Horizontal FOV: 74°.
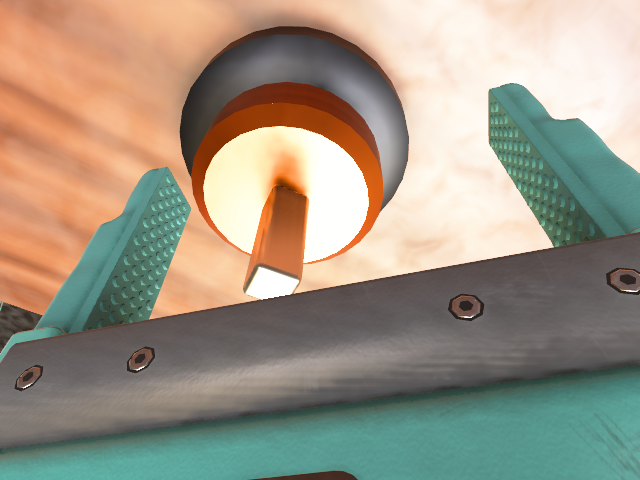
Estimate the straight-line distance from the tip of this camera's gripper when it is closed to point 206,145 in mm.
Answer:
78

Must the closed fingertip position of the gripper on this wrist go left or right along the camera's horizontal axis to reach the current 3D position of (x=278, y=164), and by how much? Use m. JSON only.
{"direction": "left", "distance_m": 0.022}

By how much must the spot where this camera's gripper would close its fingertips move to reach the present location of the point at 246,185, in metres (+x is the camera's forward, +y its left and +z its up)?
(0.061, 0.038, -0.003)

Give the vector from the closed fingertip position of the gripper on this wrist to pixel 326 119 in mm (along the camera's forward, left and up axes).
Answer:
(42, -1, 24)

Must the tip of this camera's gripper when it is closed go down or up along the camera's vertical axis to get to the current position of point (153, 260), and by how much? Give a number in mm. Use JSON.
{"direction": "down", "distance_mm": 36}

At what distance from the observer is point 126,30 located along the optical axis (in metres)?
0.228

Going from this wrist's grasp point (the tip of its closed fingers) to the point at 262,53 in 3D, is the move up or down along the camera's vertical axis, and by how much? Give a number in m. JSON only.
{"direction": "up", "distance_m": 0.064}

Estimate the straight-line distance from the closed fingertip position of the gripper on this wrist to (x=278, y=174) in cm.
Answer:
6.0

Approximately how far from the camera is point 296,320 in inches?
2.57

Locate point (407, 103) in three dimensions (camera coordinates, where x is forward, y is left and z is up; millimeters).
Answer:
(247, -51, 80)

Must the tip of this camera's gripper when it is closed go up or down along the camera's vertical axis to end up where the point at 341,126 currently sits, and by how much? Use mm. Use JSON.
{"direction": "up", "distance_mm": 22}

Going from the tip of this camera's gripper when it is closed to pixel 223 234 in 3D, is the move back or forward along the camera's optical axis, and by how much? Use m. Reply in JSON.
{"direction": "forward", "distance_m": 0.082}

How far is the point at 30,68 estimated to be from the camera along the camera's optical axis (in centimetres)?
24.3

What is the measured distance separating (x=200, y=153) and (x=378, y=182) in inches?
3.49

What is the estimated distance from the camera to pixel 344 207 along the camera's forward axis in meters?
0.217

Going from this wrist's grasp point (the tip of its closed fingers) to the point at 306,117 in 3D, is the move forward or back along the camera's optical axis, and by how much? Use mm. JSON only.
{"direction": "forward", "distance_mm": 41}

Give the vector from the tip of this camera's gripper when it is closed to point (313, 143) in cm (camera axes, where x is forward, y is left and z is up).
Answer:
(4.5, 0.5, 1.4)

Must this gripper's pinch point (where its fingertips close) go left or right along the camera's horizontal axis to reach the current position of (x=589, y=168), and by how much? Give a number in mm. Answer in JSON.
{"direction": "right", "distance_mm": 57}

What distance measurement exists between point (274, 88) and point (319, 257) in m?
0.093

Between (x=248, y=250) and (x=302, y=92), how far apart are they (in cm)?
9.0
